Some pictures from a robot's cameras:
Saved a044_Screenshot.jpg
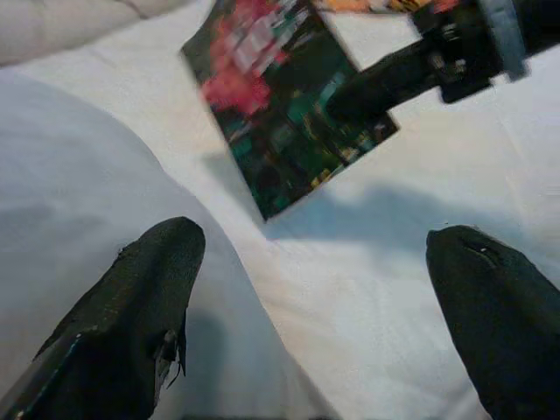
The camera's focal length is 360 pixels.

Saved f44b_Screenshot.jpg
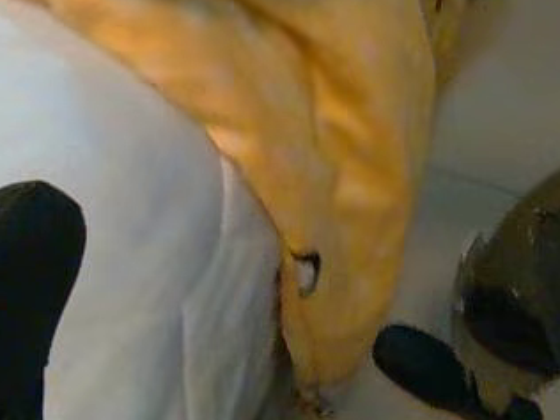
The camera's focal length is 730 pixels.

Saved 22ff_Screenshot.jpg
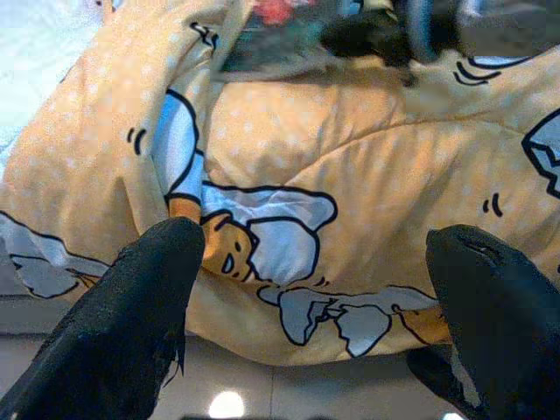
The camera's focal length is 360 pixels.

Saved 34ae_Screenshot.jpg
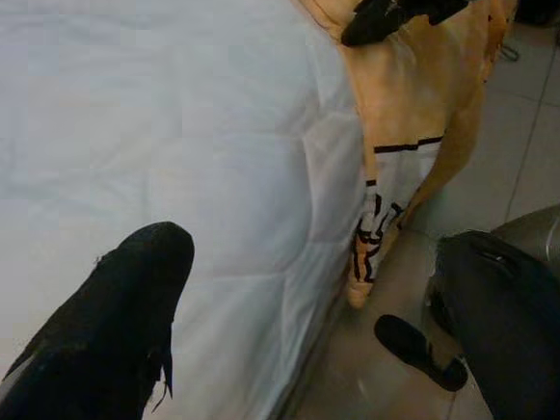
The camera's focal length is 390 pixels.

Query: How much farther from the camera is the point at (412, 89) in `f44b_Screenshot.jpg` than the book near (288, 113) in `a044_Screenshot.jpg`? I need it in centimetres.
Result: 6.7
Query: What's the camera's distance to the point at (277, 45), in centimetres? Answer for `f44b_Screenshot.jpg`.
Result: 31.2
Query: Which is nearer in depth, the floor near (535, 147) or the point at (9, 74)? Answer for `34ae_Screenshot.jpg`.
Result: point at (9, 74)
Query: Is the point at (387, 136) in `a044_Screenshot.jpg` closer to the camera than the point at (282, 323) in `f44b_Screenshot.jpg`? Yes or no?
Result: yes
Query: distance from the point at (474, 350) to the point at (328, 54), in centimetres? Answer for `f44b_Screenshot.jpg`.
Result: 28.9
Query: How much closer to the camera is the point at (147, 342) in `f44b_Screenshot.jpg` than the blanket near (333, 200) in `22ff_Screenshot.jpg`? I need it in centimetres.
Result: 11.3
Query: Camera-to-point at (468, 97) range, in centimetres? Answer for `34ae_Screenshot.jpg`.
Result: 49.4
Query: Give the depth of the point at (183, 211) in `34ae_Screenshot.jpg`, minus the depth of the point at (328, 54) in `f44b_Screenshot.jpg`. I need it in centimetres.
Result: -6.3
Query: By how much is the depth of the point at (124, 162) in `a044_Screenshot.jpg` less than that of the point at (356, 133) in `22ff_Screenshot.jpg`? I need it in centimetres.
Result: 12.3
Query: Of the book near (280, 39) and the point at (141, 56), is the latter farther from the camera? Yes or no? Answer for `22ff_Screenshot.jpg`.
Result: no
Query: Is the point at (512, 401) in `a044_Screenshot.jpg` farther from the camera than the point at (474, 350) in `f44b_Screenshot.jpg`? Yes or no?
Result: no
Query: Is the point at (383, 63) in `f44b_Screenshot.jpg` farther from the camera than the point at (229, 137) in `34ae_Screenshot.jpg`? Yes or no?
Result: yes
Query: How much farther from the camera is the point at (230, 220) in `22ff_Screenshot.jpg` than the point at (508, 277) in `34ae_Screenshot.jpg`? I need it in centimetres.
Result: 31.5
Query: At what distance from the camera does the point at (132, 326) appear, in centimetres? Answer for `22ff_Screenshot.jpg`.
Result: 6.3
